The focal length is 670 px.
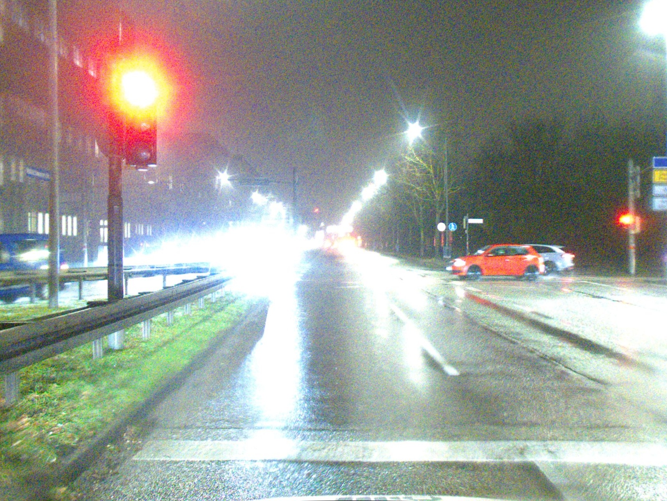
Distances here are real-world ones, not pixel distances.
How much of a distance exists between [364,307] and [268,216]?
26.0 m

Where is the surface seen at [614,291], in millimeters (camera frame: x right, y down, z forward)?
(8878, 1224, 21030)

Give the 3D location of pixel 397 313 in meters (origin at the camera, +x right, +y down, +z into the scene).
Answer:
(1.44, 1.34, 15.09)

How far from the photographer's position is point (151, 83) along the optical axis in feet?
28.3

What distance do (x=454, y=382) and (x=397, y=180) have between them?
50.5m

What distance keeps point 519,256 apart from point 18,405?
24.4 m

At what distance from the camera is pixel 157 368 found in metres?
7.27

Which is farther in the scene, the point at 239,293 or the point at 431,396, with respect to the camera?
the point at 239,293

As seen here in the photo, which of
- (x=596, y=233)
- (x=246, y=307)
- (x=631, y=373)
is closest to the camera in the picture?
(x=631, y=373)

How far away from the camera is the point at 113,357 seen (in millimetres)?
7687

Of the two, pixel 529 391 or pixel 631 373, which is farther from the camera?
pixel 631 373

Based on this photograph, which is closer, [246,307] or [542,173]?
[246,307]

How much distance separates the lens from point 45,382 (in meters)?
6.38

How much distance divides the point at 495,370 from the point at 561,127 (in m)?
64.9

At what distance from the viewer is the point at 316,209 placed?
42252mm

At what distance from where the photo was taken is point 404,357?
9510 millimetres

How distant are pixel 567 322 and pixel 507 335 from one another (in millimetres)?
2702

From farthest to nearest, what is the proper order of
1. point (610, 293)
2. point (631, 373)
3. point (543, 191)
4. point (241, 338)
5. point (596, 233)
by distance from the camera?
point (543, 191)
point (596, 233)
point (610, 293)
point (241, 338)
point (631, 373)

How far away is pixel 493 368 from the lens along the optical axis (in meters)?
8.63

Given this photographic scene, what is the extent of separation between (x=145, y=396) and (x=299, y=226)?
3608 cm

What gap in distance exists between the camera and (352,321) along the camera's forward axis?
1348cm

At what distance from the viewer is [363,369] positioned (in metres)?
8.62

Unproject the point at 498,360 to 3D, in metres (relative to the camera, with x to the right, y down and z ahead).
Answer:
(2.26, 1.44, 9.16)
